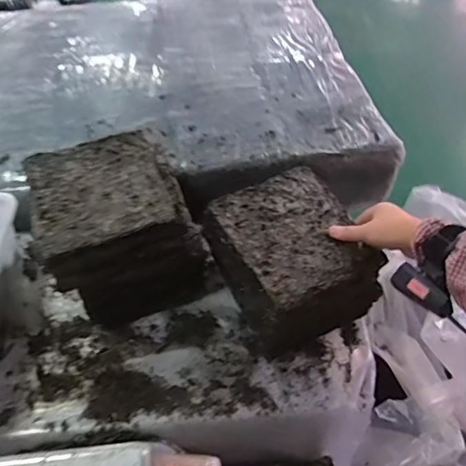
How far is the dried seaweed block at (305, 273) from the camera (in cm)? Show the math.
Edges: (266, 180), (334, 329)
Actual size: about 23.6 cm
Size in the image = sqrt((334 - 266)^2 + (329 - 180)^2) = 164 px
Focal length: about 490 px
Distance = focal length * actual size / size in the image = 490 * 23.6 / 164 = 70.5 cm
